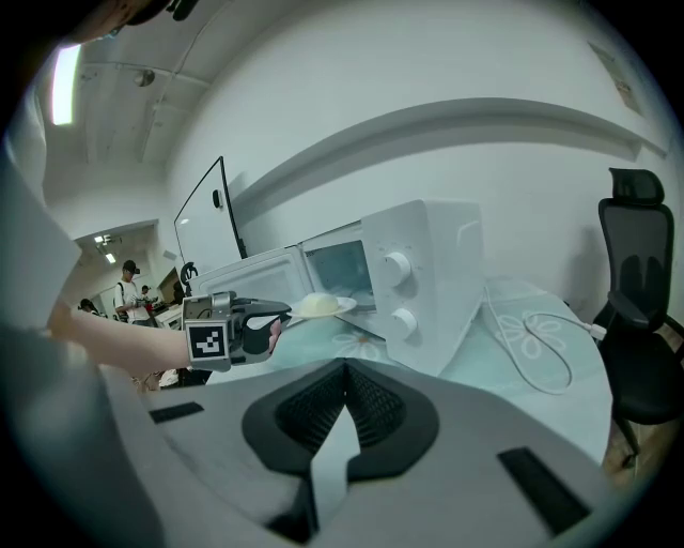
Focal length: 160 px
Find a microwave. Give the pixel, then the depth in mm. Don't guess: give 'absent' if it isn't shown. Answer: column 428, row 272, 162mm
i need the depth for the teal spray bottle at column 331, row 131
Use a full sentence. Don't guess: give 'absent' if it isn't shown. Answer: absent
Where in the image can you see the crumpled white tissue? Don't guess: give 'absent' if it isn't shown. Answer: absent
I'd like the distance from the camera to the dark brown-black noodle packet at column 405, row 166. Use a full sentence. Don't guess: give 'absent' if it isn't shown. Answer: absent
